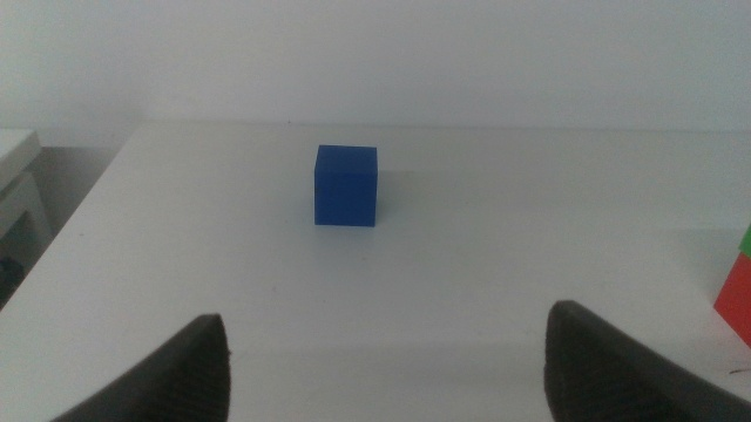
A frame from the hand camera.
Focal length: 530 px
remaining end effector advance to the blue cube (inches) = 12.2
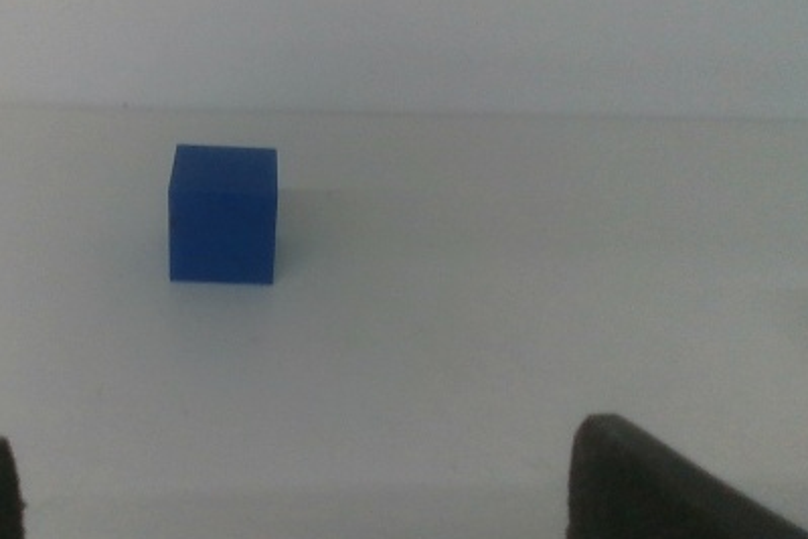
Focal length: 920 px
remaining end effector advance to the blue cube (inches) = 11.7
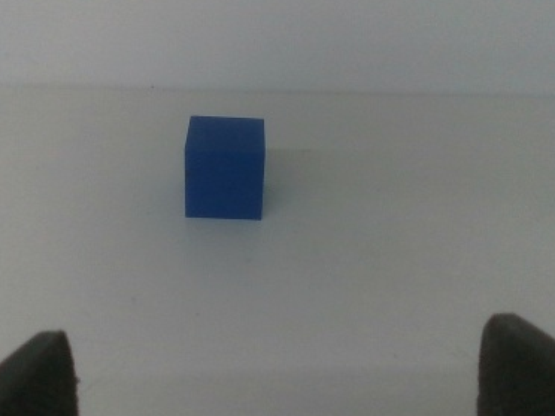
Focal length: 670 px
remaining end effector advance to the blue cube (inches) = 12.2
